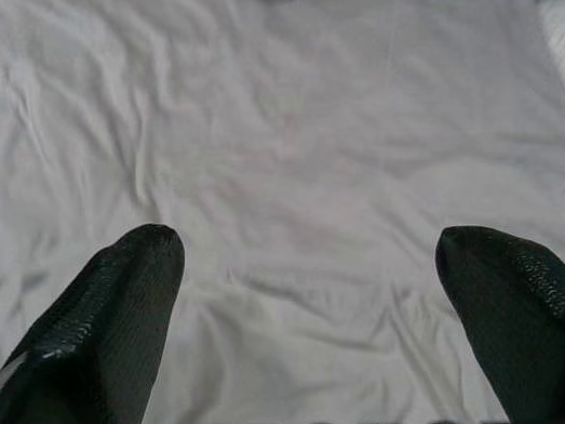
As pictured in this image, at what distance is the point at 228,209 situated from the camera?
0.427m

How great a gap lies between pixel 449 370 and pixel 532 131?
32.7 cm

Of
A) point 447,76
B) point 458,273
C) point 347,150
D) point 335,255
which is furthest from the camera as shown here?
point 447,76

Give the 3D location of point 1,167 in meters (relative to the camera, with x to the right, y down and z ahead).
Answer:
(-0.319, -0.051, 0.493)

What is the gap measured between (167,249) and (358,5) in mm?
772

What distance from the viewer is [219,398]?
26.3cm

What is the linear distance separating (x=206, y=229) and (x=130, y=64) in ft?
1.245

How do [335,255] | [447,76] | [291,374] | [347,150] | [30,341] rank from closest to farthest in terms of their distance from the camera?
[30,341], [291,374], [335,255], [347,150], [447,76]

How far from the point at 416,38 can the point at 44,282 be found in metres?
0.595

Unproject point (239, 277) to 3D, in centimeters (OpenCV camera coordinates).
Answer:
(-3.3, 5.1, 33.8)

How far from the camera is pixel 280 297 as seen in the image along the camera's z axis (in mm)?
317

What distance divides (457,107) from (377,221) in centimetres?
22.6

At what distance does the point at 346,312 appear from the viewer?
0.307 m

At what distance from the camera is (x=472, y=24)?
677mm

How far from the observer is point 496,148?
1.529 feet

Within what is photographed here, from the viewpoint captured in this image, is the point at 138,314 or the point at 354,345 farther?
the point at 354,345

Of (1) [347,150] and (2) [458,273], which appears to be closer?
(2) [458,273]

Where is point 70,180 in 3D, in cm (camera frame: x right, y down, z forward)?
(-22.8, -3.4, 46.9)

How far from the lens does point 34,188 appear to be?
18.19 inches

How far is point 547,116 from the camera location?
0.502 m

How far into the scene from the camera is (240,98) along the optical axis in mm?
582

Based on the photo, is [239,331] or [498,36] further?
[498,36]

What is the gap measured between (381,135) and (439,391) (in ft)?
0.994
